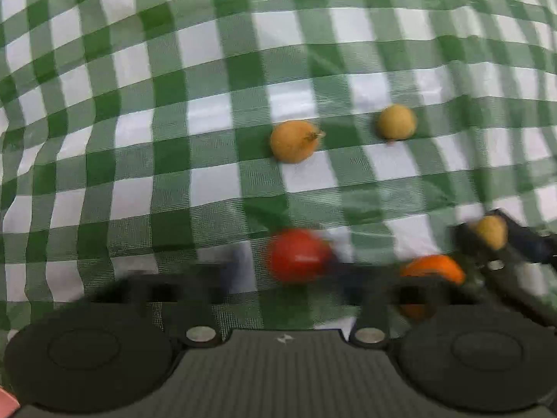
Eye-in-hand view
Q1. please estimate depth for the checked cloth at x=147, y=54
A) 12.1 cm B) 19.3 cm
A1. B

Q2. Is the red tomato at x=298, y=256 more than 2 cm wide, edge to edge?
A) Yes B) No
A2. A

Q3. Estimate the true distance between the checked cloth at x=147, y=54 and the red tomato at x=298, y=256.
A) 18.9 cm B) 9.6 cm
A3. A

